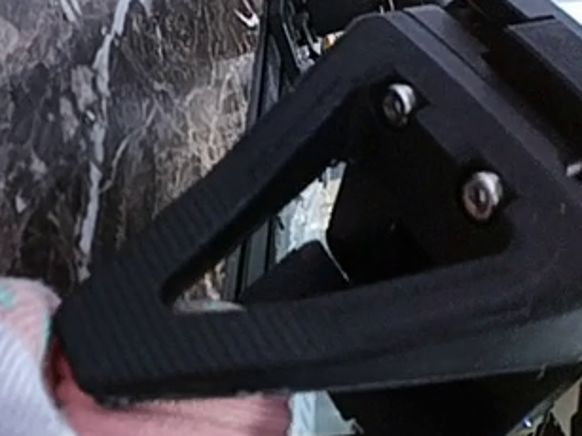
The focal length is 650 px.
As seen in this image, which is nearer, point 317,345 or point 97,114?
point 317,345

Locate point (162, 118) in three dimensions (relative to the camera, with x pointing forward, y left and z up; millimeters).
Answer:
(202, 40, 32)

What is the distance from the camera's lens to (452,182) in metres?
0.10

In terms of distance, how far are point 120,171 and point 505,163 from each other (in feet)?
0.34

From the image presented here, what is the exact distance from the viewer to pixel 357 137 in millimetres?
111

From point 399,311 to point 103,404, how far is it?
4.1 centimetres

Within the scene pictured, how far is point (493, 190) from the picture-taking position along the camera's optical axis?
93 millimetres

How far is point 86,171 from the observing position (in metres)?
0.15

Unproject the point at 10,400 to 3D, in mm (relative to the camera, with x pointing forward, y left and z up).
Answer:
(70, 33, -22)

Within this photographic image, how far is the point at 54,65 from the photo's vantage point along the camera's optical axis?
140 millimetres

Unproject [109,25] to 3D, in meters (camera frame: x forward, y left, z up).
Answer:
(0.173, 0.049, 0.055)

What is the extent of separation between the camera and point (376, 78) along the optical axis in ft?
0.34

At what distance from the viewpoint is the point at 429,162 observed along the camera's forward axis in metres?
0.10

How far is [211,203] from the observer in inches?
3.77

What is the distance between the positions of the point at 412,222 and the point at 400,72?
0.082 ft

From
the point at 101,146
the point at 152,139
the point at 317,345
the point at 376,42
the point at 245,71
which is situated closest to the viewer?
the point at 317,345

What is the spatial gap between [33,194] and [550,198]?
3.72 inches

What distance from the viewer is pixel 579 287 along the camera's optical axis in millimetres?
83

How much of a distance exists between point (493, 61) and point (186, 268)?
0.06 meters

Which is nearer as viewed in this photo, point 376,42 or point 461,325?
point 461,325

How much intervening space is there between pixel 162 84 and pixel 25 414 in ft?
0.50

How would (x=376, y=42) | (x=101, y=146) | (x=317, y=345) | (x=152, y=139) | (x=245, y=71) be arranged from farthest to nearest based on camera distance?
(x=245, y=71), (x=152, y=139), (x=101, y=146), (x=376, y=42), (x=317, y=345)

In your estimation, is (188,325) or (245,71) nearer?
(188,325)
